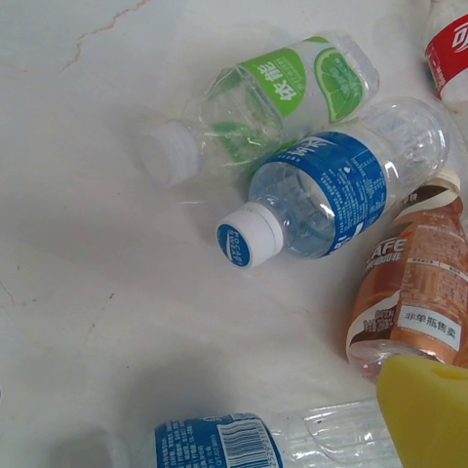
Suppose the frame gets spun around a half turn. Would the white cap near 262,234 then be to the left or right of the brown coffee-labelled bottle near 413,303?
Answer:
right
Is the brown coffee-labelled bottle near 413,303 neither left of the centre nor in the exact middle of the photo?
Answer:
yes
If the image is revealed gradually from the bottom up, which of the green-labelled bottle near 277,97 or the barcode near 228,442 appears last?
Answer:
the green-labelled bottle
